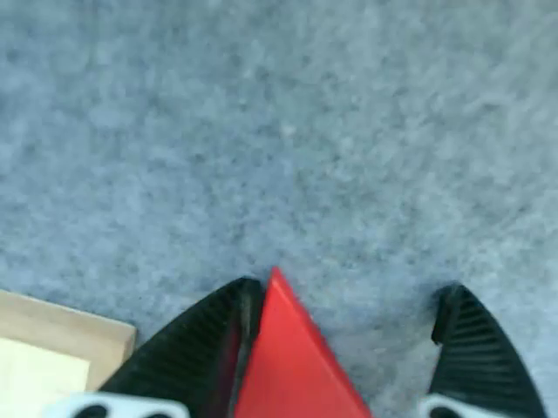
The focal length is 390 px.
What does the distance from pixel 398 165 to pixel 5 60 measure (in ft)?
0.32

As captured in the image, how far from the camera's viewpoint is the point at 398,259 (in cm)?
10.8

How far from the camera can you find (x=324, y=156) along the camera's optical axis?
0.326 feet

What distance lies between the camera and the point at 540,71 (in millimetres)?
93

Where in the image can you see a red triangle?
(291, 362)

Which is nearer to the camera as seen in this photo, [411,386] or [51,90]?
[51,90]

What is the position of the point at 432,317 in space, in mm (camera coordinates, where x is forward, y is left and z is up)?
(114, -41, -31)

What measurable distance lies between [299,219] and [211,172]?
0.03 metres

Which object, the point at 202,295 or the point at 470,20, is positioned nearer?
the point at 470,20

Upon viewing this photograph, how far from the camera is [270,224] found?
10.5 cm

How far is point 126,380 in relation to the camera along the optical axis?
79 mm

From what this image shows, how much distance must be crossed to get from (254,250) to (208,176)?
2.4 centimetres

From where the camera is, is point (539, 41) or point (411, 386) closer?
point (539, 41)

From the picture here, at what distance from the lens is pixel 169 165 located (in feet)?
0.33

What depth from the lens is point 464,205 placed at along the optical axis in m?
0.10

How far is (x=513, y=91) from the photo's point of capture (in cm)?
9.4

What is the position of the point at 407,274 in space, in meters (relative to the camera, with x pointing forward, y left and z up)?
(0.109, -0.033, -0.018)

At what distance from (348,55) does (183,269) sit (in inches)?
2.77
